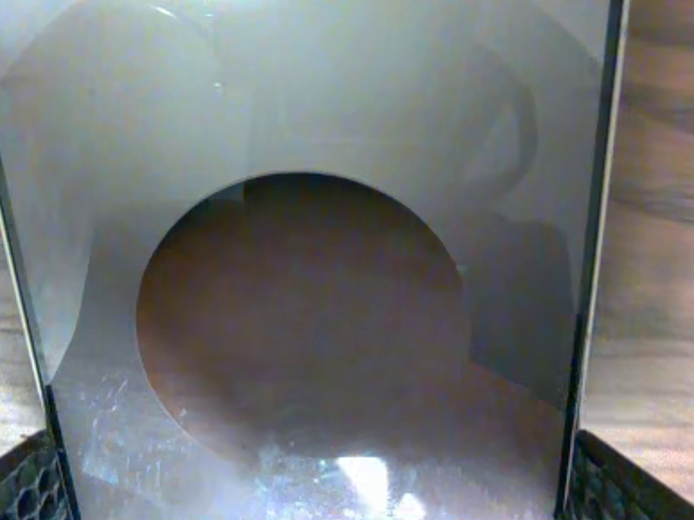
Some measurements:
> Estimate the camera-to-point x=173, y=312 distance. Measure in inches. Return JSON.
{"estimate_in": 3.2}
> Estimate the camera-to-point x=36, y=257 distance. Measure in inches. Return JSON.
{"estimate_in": 3.0}
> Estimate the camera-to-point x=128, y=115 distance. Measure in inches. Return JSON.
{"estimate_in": 2.8}
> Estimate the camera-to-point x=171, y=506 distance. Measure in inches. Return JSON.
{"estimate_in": 3.5}
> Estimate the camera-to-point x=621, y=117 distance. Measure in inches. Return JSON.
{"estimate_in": 3.5}
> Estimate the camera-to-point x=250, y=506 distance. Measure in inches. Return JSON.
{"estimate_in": 3.6}
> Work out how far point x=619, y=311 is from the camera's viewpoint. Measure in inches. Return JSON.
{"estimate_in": 3.9}
